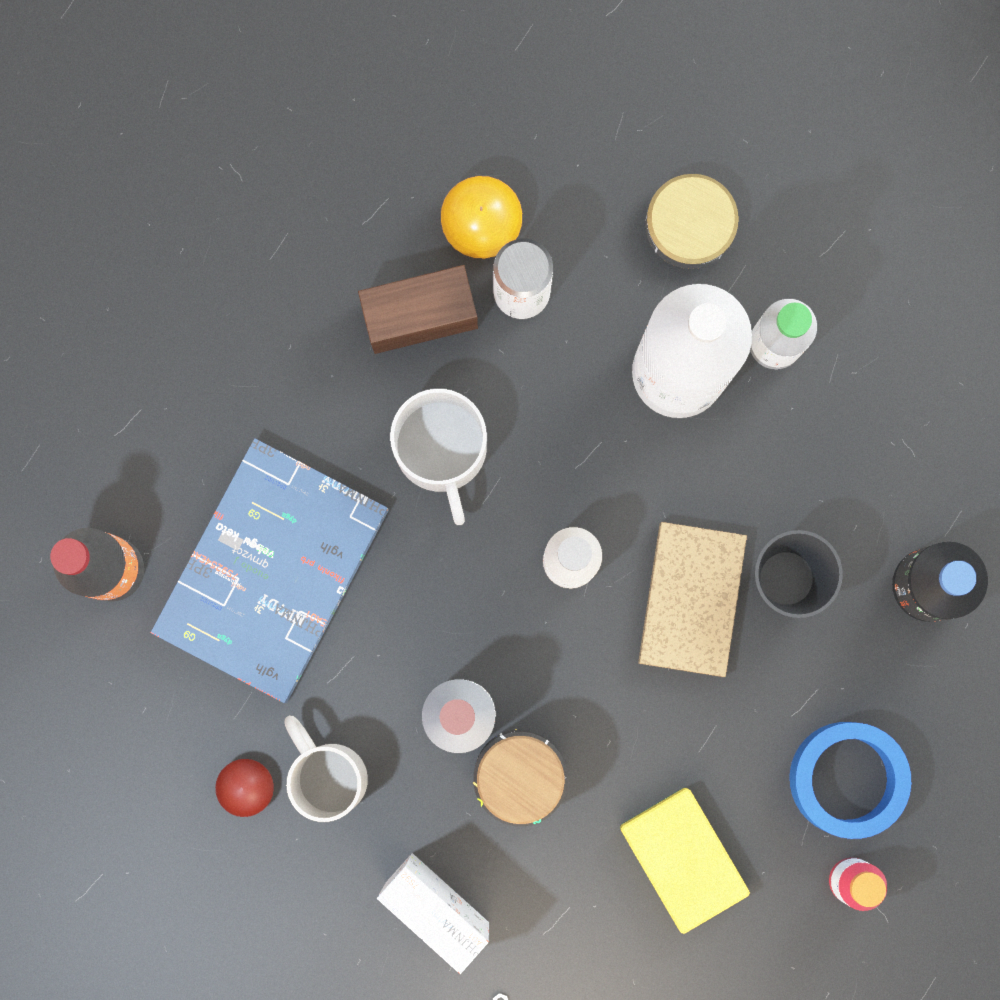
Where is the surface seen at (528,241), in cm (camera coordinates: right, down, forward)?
(2.5, -22.9, 214.3)

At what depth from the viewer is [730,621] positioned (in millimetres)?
2224

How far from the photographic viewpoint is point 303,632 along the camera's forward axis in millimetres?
2218

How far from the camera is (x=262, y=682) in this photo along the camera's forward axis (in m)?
2.215

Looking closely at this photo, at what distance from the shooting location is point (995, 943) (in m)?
2.227

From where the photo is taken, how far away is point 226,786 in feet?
7.181

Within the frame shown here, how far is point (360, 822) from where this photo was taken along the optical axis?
223.5 cm

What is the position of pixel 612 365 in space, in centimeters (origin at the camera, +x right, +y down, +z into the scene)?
(10.6, -12.6, 226.8)

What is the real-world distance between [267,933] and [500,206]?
0.703 meters

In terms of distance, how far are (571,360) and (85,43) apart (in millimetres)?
551

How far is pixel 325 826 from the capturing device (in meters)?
2.235

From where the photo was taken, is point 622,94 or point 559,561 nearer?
point 559,561

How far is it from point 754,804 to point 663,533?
26.5 cm

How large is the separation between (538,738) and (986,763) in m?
0.434

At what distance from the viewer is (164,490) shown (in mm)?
2258
